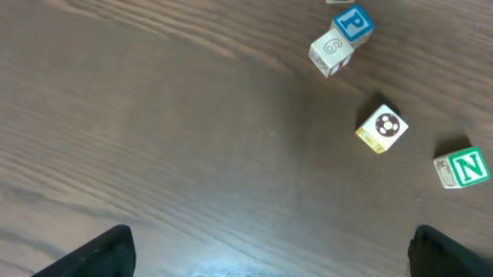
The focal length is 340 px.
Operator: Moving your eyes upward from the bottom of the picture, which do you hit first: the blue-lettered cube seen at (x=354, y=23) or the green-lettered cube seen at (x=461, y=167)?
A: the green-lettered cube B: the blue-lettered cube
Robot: A
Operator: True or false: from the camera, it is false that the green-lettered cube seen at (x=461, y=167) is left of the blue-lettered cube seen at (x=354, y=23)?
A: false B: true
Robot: B
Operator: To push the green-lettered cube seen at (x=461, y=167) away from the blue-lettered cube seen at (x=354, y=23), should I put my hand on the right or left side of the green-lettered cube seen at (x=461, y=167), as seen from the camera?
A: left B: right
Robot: A
